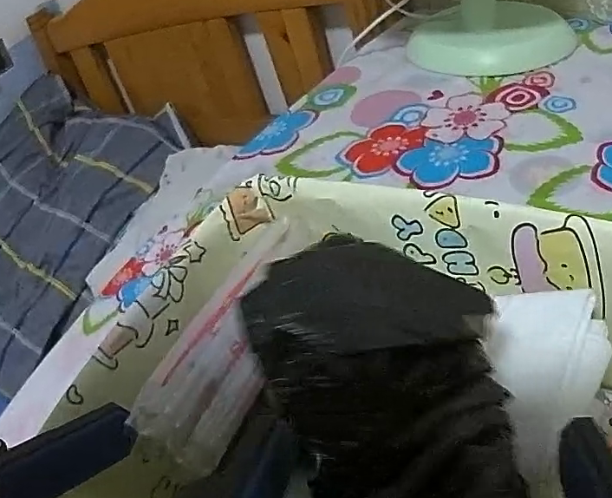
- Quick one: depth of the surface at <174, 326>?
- 195 millimetres.
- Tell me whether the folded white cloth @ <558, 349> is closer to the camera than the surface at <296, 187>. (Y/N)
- Y.
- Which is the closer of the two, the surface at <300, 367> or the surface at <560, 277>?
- The surface at <300, 367>.
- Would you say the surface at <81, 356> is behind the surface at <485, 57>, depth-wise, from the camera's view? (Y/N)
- N.
